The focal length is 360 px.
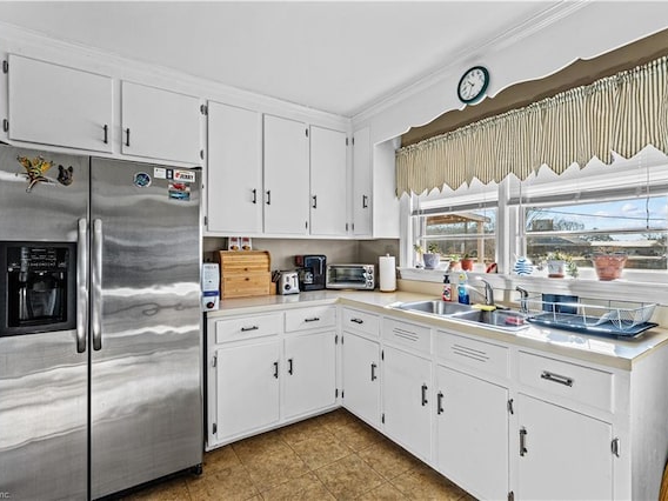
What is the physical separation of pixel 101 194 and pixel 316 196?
1653mm

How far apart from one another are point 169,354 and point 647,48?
2871mm

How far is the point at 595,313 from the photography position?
6.04 feet

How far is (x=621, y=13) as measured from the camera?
1.56 meters

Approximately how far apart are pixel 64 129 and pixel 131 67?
1.89ft

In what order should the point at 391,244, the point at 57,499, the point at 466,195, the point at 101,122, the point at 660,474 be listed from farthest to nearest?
the point at 391,244 → the point at 466,195 → the point at 101,122 → the point at 57,499 → the point at 660,474

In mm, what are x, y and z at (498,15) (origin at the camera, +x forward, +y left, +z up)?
(1839, -861, 1227)

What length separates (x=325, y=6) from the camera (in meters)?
1.78

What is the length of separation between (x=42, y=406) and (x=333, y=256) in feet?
7.73

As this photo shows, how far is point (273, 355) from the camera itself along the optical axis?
2.51 meters

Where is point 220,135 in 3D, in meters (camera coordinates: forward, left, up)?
(2.68, 0.84, 0.85)

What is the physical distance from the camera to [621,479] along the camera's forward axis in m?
1.26

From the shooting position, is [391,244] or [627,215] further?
[391,244]

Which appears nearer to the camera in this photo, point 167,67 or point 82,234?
point 82,234

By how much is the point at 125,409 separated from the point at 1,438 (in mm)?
470

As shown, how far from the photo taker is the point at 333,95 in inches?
112

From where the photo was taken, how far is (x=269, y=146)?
2887mm

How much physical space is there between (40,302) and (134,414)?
28.9 inches

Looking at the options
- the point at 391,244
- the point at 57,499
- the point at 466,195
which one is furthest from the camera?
the point at 391,244

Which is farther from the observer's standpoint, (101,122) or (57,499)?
(101,122)

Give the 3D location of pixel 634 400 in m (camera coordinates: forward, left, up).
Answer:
(1.25, -1.09, -0.54)

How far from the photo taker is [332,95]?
2.84 metres

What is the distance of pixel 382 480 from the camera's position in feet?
6.69
